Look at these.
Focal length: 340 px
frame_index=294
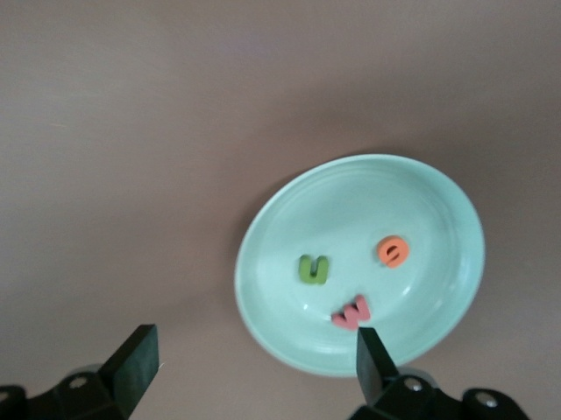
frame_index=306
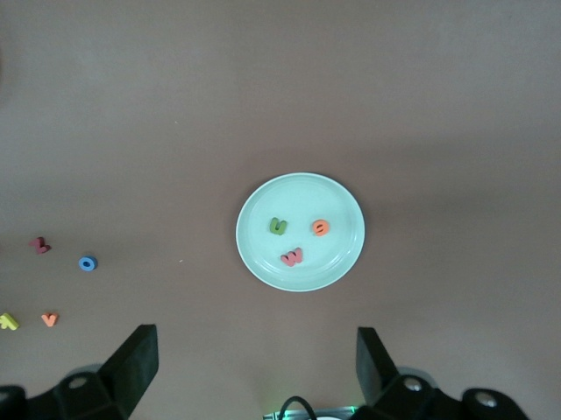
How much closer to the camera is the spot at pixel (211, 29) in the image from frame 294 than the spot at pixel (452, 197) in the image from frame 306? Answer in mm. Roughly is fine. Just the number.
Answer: 307
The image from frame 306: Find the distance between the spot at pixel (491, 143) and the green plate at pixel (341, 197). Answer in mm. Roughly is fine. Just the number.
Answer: 236
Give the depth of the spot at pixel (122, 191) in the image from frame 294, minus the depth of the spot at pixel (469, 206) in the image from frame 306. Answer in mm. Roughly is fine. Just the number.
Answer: -280
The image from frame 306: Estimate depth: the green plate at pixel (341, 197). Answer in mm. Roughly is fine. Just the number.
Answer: 515
